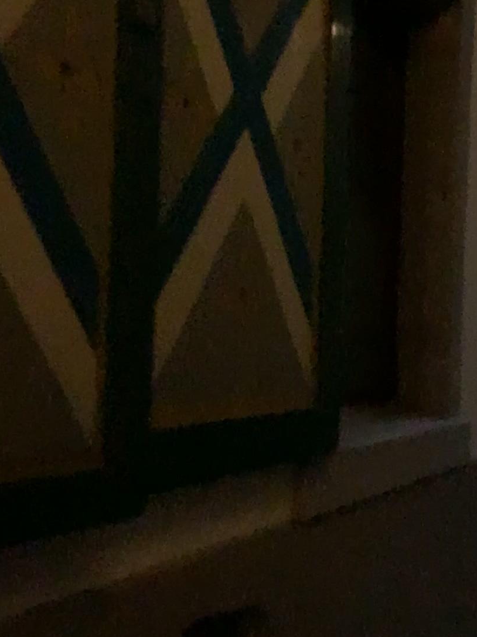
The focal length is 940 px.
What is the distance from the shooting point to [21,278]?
4.86 ft

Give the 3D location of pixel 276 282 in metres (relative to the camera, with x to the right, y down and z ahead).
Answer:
(0.09, -0.08, 2.23)

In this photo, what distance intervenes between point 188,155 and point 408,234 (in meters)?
1.67

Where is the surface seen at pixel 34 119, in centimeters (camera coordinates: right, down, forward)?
(-32, -31, 149)

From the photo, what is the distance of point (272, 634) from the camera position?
2354 mm

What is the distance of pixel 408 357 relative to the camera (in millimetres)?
3389

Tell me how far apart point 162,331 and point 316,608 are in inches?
41.7

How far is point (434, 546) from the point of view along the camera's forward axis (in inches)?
126

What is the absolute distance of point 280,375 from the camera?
2259 mm

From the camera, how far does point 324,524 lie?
255 cm

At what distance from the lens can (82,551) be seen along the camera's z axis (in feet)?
5.82

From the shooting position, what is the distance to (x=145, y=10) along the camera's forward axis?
67.9 inches

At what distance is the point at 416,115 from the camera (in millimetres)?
3394

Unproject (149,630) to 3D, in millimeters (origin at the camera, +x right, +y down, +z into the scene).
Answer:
(-177, 622, 1931)
